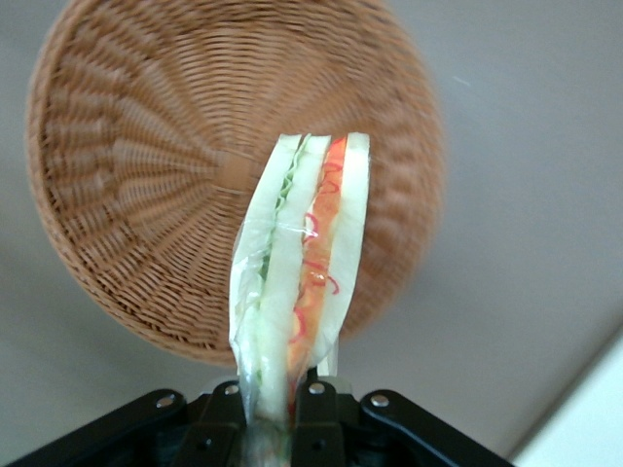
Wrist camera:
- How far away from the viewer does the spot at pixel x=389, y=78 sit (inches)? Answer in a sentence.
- The camera sees the spot at pixel x=389, y=78 at a depth of 9.7 inches.
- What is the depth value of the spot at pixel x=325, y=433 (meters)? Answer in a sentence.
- In camera coordinates, the spot at pixel x=325, y=433 has a depth of 0.090 meters.
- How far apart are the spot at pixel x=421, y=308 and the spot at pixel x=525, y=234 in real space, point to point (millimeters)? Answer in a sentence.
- The distance from the spot at pixel x=421, y=308 to the spot at pixel x=525, y=234 is 103 millimeters.
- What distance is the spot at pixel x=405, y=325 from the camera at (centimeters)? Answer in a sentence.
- The distance between the lens and the spot at pixel x=405, y=325 is 33.2 centimeters.
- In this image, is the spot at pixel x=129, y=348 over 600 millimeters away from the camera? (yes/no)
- No.
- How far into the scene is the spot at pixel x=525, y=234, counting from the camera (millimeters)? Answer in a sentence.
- Seen from the camera, the spot at pixel x=525, y=234 lies at a depth of 304 millimeters.
